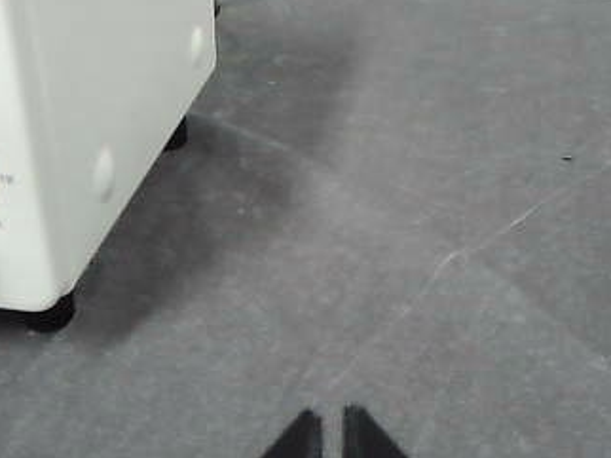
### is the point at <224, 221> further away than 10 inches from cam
Yes.

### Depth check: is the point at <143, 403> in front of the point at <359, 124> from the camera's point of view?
Yes.

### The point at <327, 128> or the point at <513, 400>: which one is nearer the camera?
The point at <513, 400>.

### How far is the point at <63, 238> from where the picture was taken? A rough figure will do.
~11 inches.

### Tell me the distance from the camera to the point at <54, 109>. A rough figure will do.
~10 inches.

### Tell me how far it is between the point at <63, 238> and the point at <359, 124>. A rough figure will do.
~9 inches.

